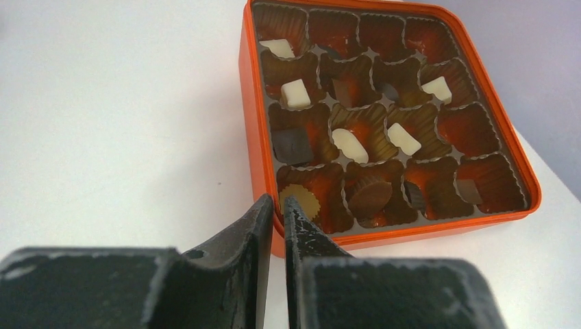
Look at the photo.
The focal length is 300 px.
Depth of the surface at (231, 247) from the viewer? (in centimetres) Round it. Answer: 8 cm.
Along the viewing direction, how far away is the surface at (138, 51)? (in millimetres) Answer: 232 mm.
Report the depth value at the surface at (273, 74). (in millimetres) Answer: 205 mm.
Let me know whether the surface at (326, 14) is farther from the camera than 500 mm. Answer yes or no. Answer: No.
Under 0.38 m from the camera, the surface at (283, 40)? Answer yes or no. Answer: Yes.
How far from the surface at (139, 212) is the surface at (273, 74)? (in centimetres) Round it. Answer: 13 cm.
